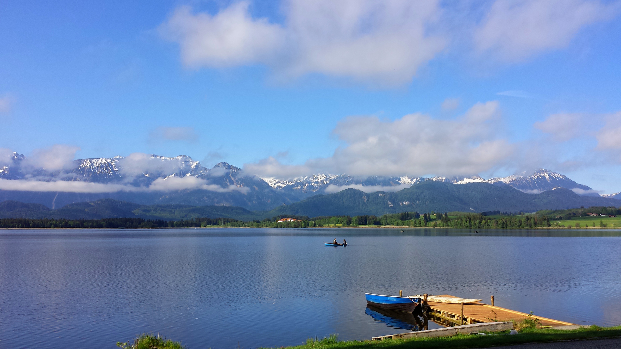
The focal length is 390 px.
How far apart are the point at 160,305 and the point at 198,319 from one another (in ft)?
25.5

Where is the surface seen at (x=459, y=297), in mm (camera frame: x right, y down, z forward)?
(16908, 13964, 44219)

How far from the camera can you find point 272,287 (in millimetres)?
51312

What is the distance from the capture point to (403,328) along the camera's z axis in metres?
33.2

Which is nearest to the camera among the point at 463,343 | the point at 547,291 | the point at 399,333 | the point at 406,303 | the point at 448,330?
the point at 463,343

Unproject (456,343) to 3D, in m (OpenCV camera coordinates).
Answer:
(7.94, 9.23, 21.19)

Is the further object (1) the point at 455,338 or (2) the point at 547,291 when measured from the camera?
(2) the point at 547,291

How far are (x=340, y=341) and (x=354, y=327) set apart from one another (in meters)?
7.13

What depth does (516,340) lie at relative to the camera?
21219 mm

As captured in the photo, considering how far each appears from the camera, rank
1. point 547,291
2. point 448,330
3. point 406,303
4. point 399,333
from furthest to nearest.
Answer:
point 547,291
point 406,303
point 399,333
point 448,330

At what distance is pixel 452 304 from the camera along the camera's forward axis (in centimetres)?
3806

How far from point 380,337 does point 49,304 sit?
117ft

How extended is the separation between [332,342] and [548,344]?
11.7 m

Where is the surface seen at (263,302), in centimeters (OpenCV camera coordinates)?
(-519, 1400, 4253)

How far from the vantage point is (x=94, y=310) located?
38719mm

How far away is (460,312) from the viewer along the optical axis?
33594mm

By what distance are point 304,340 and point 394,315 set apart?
462 inches

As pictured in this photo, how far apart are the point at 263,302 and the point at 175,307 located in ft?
29.6

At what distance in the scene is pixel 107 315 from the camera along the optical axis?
36.7 meters

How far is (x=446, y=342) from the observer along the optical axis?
21453 mm

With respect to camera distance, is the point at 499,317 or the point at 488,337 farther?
the point at 499,317

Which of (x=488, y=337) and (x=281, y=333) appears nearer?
(x=488, y=337)

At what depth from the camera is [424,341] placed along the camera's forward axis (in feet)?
73.4
